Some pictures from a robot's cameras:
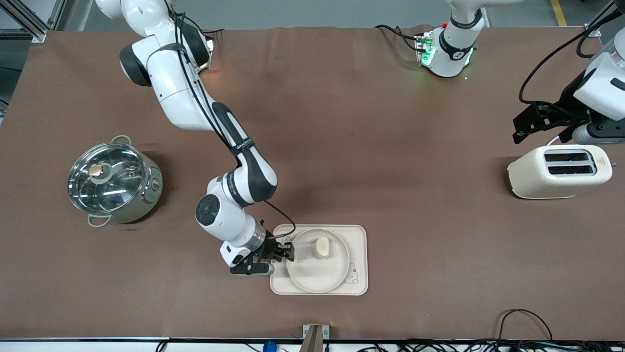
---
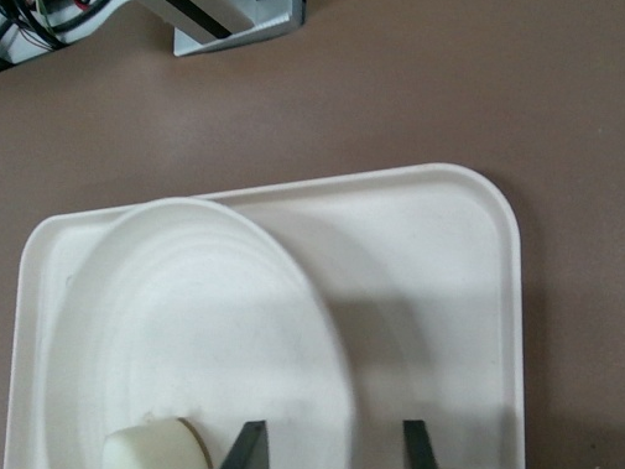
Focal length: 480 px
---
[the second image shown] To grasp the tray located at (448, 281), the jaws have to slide right.
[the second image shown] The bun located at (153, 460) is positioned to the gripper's left.
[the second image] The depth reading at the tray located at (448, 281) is 0.193 m.
